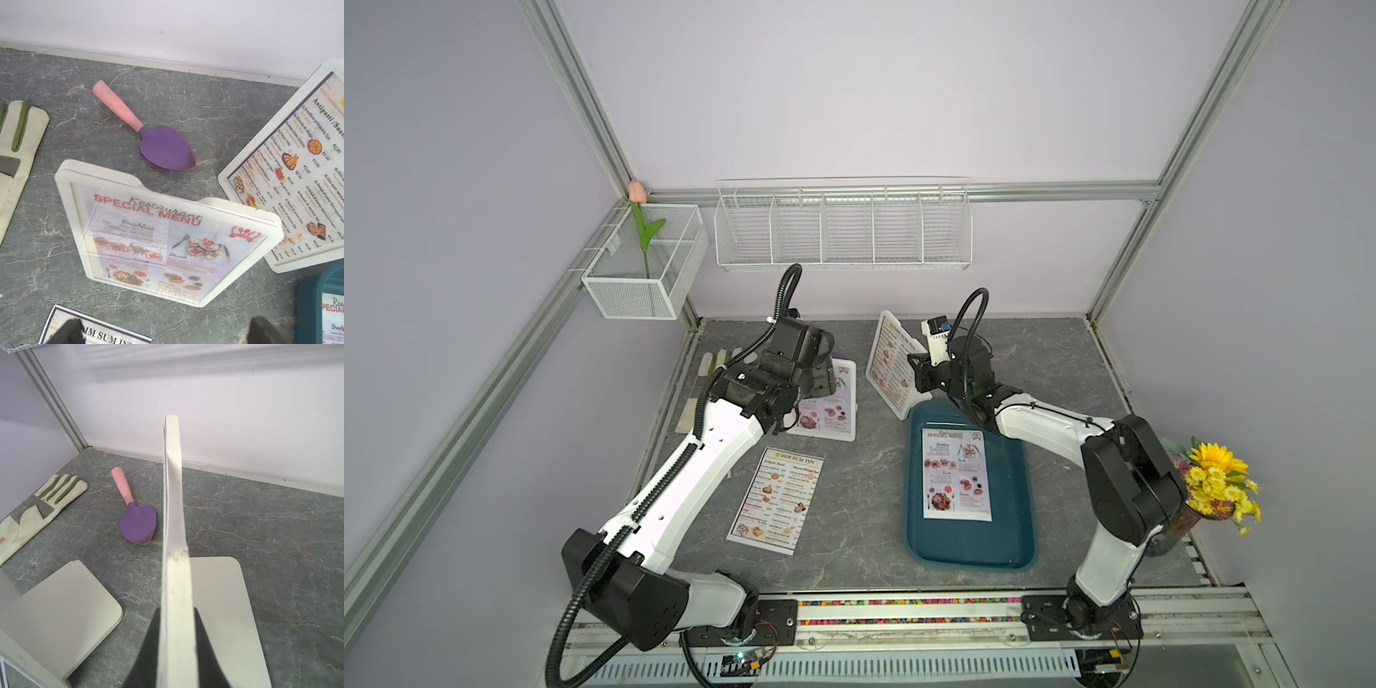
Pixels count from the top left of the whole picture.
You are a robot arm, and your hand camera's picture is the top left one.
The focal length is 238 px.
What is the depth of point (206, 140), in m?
0.431
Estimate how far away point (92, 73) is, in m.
0.455
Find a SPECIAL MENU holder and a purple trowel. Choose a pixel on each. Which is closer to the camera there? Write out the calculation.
SPECIAL MENU holder: pixel (168, 239), depth: about 20.8 cm
Purple trowel: pixel (160, 147), depth: about 40.9 cm
Comparison: 20.8 < 40.9
Closer to the camera: SPECIAL MENU holder
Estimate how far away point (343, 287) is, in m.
0.352
